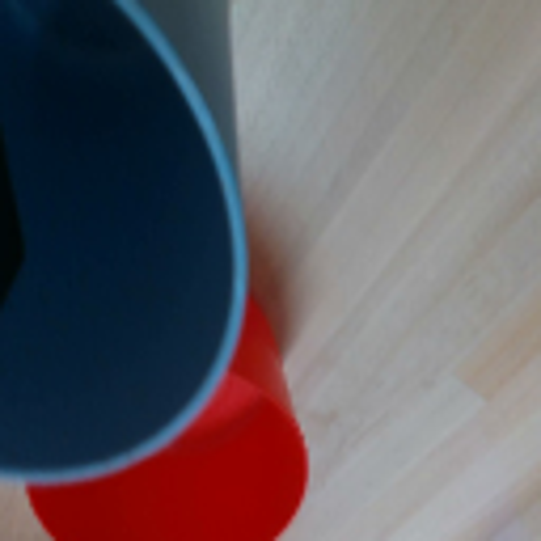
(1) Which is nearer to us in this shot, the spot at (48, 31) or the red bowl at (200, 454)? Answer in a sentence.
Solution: Weighing the spot at (48, 31) against the red bowl at (200, 454) for camera distance, the nearer is the spot at (48, 31).
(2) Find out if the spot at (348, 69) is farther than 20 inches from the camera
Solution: no
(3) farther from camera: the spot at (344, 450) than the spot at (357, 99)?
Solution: yes
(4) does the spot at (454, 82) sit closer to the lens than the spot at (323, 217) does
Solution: yes
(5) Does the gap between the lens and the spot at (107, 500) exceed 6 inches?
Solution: yes
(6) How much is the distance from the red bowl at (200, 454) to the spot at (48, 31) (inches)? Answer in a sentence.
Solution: Taking depth into account, the red bowl at (200, 454) and the spot at (48, 31) are 6.7 inches apart.
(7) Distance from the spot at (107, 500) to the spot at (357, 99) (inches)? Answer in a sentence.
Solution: The vector from the spot at (357, 99) to the spot at (107, 500) has a length of 6.9 inches.
